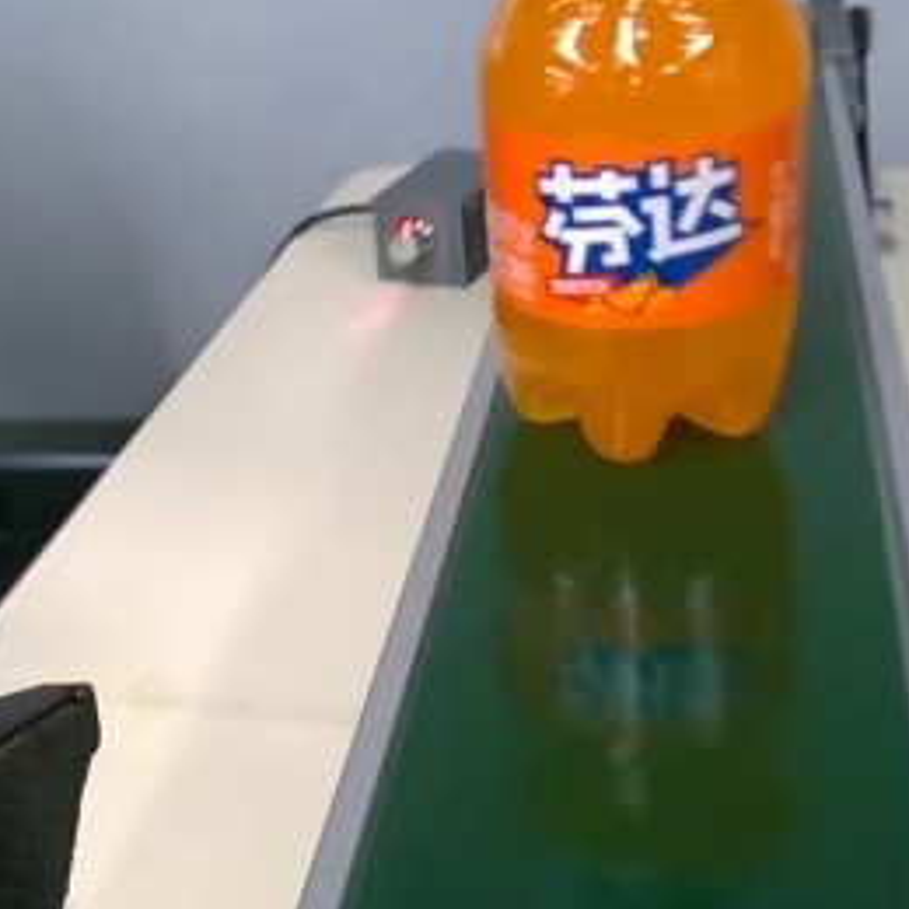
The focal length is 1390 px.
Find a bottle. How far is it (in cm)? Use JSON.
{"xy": [648, 64], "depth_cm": 23.0}
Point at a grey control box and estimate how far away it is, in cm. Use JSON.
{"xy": [428, 222], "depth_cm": 54.1}
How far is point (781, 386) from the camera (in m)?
0.287
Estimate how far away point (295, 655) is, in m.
0.368
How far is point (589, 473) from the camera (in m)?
0.264
